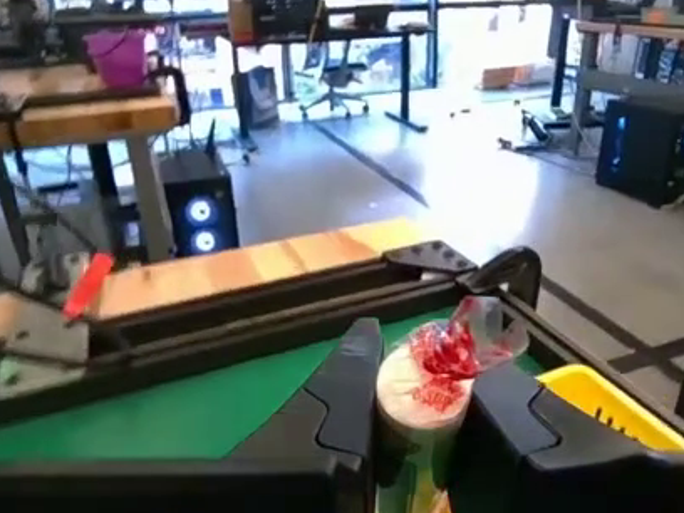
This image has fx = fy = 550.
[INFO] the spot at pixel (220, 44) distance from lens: 400 cm
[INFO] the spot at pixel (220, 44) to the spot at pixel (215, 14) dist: 27 cm
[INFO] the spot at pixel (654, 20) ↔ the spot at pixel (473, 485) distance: 365 cm
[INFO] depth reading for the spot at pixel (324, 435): 6 cm
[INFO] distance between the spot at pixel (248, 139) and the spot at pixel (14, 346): 389 cm
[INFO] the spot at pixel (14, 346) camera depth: 36 cm
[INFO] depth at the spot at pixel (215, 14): 376 cm
